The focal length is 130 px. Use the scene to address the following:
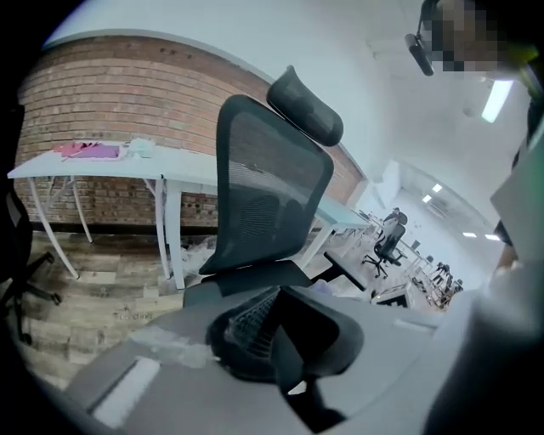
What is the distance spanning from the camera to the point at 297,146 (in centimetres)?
39.1

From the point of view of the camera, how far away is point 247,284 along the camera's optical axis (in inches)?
18.59

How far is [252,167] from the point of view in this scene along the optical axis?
1.086 ft

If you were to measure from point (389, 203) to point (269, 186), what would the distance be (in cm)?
537.0

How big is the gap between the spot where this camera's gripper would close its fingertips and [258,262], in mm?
445

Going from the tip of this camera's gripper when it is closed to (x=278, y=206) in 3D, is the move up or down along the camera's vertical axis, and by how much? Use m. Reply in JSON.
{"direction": "up", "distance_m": 0.114}

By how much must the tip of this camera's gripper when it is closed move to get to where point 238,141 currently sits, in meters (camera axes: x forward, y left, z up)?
(0.170, 0.104, 0.261)

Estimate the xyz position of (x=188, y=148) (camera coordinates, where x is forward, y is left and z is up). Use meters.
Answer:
(0.712, 0.618, 0.532)

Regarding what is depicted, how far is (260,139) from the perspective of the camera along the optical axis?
31.1 cm

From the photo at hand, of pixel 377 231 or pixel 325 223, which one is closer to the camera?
pixel 325 223

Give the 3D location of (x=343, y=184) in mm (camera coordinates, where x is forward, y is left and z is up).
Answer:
(2077, -1181, 706)

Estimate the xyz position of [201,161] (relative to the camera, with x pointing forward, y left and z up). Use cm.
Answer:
(59.2, 40.5, 34.2)

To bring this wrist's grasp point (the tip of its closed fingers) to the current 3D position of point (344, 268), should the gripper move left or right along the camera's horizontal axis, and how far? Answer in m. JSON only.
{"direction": "right", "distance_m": 0.285}

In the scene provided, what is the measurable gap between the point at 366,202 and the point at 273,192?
3.287m

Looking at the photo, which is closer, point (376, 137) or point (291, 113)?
point (291, 113)

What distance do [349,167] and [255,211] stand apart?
7.063ft

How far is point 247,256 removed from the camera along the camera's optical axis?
0.442m

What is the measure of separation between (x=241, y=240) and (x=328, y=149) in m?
1.588

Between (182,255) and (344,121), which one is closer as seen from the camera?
(182,255)

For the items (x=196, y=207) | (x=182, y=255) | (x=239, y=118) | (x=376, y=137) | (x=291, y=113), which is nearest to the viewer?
(x=239, y=118)

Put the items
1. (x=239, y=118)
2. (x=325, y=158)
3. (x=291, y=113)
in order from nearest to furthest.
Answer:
(x=239, y=118) < (x=291, y=113) < (x=325, y=158)

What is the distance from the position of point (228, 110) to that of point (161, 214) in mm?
528

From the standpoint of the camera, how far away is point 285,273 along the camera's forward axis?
23.69 inches

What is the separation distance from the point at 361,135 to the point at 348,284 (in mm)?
2021

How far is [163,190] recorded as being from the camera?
431mm

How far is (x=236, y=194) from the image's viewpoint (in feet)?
1.087

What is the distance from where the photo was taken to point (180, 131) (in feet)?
2.027
